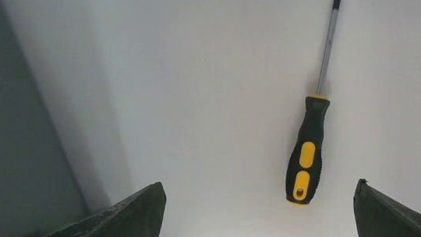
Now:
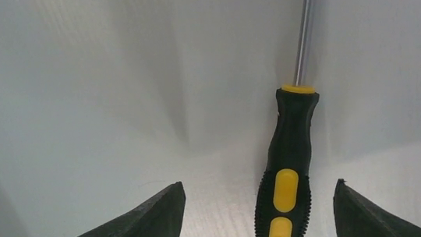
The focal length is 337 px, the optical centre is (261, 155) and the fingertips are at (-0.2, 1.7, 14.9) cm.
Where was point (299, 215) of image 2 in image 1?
[314, 172]
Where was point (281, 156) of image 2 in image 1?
[306, 134]
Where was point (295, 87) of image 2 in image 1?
[317, 95]
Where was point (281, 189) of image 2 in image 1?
[305, 154]
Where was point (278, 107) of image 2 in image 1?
[306, 107]
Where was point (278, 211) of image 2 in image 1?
[301, 167]
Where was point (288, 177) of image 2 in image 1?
[309, 146]
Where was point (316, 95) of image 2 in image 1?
[329, 101]
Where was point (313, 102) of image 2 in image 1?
[326, 104]
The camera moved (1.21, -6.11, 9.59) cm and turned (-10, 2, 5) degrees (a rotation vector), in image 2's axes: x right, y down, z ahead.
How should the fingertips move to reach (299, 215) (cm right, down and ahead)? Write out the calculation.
Same point in image 1: (314, 172)
Lens distortion: small
Corrected for the turn = (314, 172) rotated by (10, -2, -5) degrees = (301, 109)
Parallax in y = 109 - 215 = -106 px
Pixels from centre = 109 - 155 = -46 px
Depth = (focal length * move down - pixels from centre * move ahead) / parallax = (337 * (-6.11) - (-46) * 9.59) / (-106) = (-2059.07 - (-441.14)) / (-106) = -1617.93 / (-106) = 15.3 cm
Right of the camera = (x - centre x) * depth / focal length = (299 - 261) * 15.3 / 337 = 1.7 cm
Down from the camera = (y - centre y) * depth / focal length = (215 - 155) * 15.3 / 337 = 2.7 cm
Offset = (right, down, depth) - fingertips = (1.7, 2.7, 15.3) - (-0.2, 1.7, 14.9) = (1.9, 1.0, 0.4) cm
Is that point where the fingertips would close? yes
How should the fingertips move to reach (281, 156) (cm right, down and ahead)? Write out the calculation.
Same point in image 1: (306, 134)
Lens distortion: small
Corrected for the turn = (306, 134) rotated by (10, -2, -5) degrees = (290, 70)
Parallax in y = 70 - 156 = -86 px
Pixels from centre = 70 - 155 = -85 px
Depth = (focal length * move down - pixels from centre * move ahead) / parallax = (337 * (-6.11) - (-85) * 9.59) / (-86) = (-2059.07 - (-815.15)) / (-86) = -1243.92 / (-86) = 14.5 cm
Right of the camera = (x - centre x) * depth / focal length = (281 - 261) * 14.5 / 337 = 0.9 cm
Down from the camera = (y - centre y) * depth / focal length = (156 - 155) * 14.5 / 337 = 0.0 cm
Offset = (right, down, depth) - fingertips = (0.9, 0.0, 14.5) - (-0.2, 1.7, 14.9) = (1.1, -1.7, -0.4) cm
Is that point where the fingertips would close? maybe
